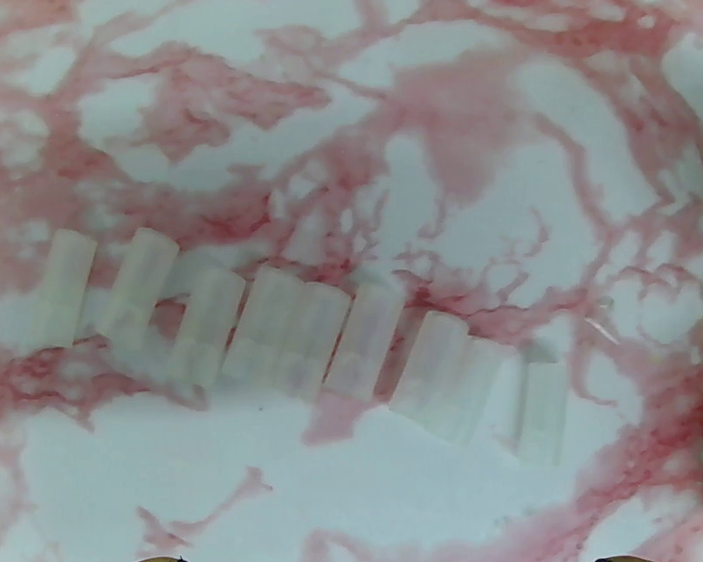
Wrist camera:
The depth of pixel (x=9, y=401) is 16.8 cm.
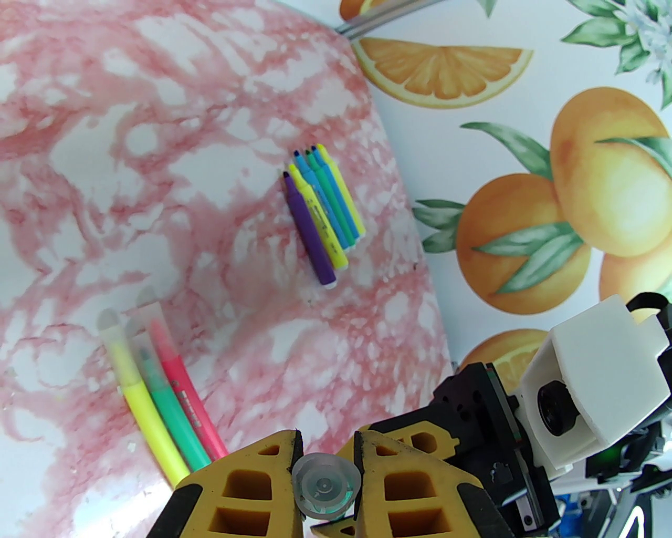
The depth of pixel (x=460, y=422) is 13.4 cm.
